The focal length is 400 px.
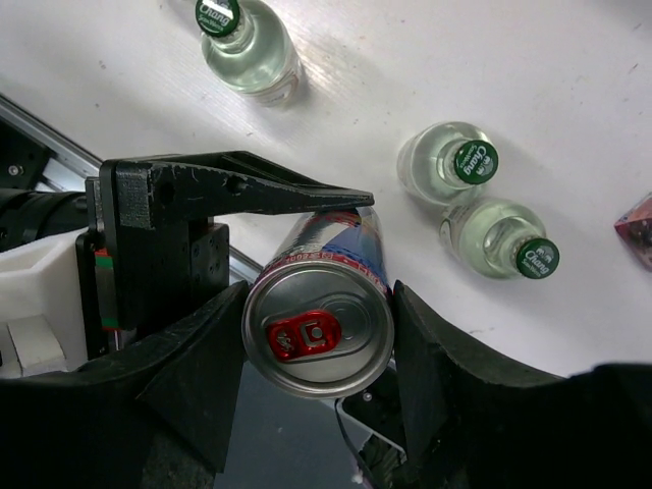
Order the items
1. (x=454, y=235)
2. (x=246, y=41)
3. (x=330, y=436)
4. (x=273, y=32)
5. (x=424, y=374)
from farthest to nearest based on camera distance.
1. (x=330, y=436)
2. (x=454, y=235)
3. (x=273, y=32)
4. (x=246, y=41)
5. (x=424, y=374)

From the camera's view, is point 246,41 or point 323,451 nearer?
point 246,41

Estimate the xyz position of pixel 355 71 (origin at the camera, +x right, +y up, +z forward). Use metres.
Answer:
(0.021, 0.169, 0.394)

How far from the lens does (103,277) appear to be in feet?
0.451

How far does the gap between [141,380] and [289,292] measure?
64mm

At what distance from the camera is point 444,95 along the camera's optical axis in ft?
1.294

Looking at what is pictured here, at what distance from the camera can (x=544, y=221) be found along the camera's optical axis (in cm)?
41.2

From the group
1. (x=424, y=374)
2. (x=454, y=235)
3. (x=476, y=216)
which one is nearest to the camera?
(x=424, y=374)

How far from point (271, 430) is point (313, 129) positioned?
1.131 feet

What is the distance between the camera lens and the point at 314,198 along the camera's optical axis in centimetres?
18.4

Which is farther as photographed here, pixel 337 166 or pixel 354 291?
pixel 337 166

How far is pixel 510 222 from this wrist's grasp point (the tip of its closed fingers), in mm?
188

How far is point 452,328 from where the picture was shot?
0.323 ft

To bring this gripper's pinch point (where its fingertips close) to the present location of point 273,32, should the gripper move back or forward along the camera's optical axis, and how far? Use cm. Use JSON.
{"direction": "forward", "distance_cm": 12.5}

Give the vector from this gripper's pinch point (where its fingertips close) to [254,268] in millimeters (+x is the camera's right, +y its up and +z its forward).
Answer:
(-81, -10, 286)

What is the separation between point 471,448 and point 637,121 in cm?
45.6

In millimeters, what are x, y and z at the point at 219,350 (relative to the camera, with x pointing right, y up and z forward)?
(-31, -30, 110)

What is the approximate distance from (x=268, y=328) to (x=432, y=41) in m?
0.360

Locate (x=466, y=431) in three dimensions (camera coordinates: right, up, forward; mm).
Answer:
(20, -29, 61)

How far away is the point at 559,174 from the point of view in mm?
403

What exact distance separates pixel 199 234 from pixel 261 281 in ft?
0.243

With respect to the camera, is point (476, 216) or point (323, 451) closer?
point (476, 216)

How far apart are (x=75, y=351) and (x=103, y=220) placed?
0.146 feet

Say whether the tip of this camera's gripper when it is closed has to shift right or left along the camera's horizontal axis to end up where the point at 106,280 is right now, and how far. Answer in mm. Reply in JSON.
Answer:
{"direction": "left", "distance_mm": 73}

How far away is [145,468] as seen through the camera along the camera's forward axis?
0.072 metres

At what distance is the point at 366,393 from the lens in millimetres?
447

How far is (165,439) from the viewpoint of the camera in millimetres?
77
